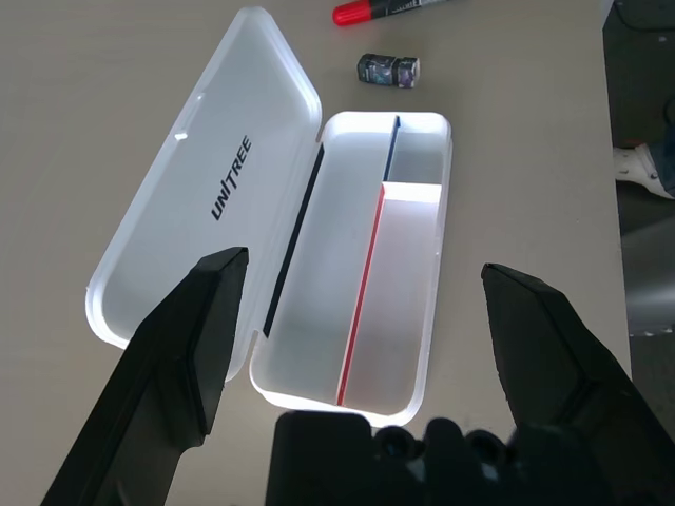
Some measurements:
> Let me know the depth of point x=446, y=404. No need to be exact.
198 mm
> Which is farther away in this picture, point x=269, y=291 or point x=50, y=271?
Point x=50, y=271
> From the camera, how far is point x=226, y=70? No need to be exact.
208 mm
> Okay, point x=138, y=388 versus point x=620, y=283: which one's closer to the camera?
Point x=138, y=388
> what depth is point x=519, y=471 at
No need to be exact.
56 mm
